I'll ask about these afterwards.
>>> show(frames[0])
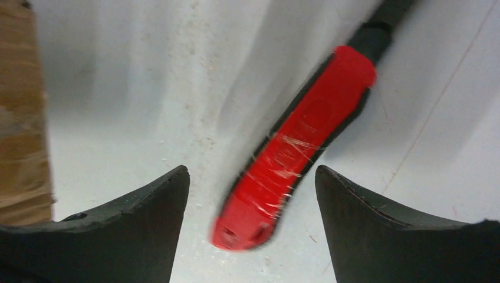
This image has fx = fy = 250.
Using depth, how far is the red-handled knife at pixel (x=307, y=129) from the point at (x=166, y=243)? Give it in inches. 3.4 inches
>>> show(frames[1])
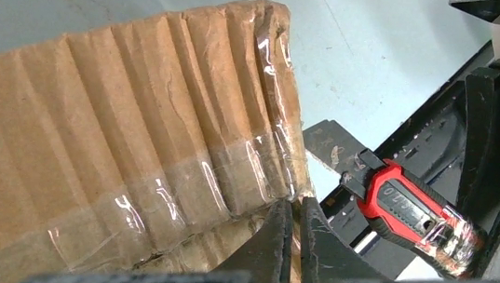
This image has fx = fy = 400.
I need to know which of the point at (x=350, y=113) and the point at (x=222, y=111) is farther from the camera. The point at (x=350, y=113)
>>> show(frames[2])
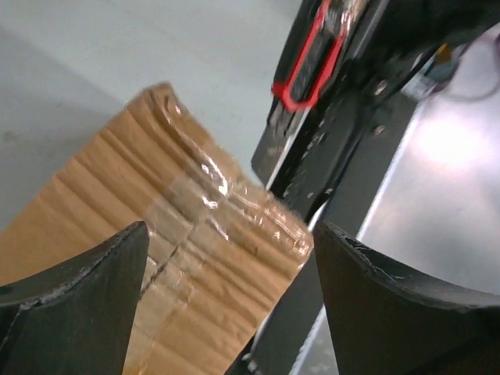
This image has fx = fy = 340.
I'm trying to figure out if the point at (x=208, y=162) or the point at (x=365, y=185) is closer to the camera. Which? The point at (x=208, y=162)
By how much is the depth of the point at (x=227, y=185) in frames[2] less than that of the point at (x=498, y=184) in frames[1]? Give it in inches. 1.3 inches
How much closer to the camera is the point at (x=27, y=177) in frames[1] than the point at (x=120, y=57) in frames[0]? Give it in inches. 2.4 inches
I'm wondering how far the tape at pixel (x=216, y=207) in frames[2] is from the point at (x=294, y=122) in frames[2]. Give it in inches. 2.5 inches
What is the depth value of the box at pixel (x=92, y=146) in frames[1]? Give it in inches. 4.7 inches
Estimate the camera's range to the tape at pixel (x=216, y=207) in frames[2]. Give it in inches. 7.0 inches
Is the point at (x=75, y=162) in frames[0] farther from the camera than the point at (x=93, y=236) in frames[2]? Yes
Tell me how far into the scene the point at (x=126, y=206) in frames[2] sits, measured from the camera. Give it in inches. 6.4 inches
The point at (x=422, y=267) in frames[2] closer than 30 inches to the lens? Yes
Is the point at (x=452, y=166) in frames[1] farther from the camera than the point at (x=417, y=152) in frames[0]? Yes
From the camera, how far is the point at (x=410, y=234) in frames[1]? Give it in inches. 7.4 inches
